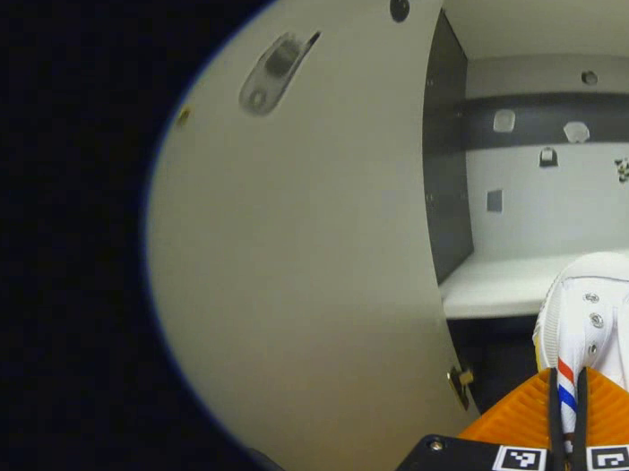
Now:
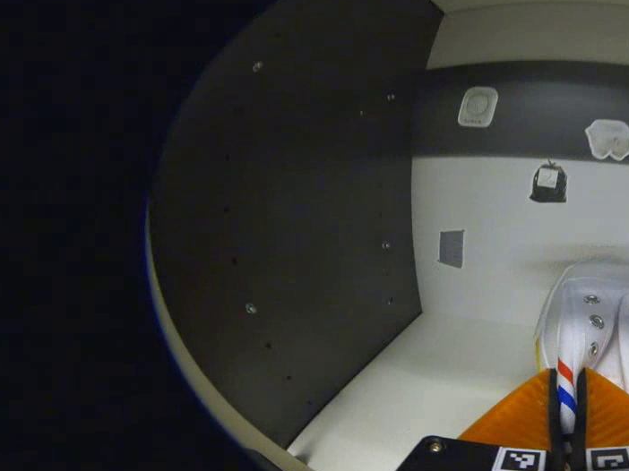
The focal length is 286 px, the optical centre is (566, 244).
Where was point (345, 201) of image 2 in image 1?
[449, 165]
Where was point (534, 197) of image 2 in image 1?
[540, 165]
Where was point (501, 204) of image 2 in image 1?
[522, 172]
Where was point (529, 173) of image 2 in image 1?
[536, 153]
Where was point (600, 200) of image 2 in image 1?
[577, 163]
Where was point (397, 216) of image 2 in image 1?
[462, 182]
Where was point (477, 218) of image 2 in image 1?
[508, 182]
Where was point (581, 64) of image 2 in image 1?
[556, 94]
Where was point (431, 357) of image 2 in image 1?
[496, 259]
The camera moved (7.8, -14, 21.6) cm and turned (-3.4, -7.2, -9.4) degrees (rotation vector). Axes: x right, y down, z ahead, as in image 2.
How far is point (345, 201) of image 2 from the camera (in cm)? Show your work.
Match in image 1: (449, 165)
Lens distortion: too large to triangulate
Depth by eye ~ 17.7 cm
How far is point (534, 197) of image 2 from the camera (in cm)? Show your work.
Match in image 1: (540, 165)
Lens distortion: too large to triangulate
Depth by eye ~ 27.6 cm
